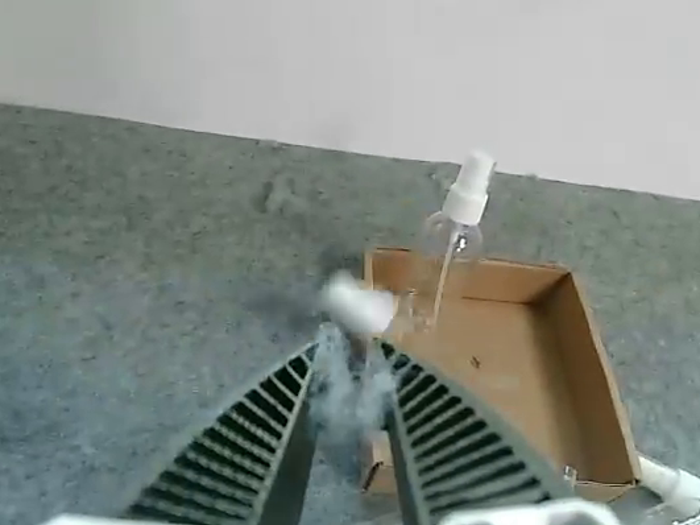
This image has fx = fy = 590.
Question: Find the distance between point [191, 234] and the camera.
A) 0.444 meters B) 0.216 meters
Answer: A

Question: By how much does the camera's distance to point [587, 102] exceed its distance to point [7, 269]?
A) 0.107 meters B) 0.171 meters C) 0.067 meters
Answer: A

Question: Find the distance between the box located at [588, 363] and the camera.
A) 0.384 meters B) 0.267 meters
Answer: A

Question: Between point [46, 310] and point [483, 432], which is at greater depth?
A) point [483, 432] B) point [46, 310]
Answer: B

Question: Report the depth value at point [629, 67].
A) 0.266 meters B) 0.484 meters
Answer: B

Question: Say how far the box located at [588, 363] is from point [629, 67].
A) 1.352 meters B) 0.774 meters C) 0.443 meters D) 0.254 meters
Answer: D

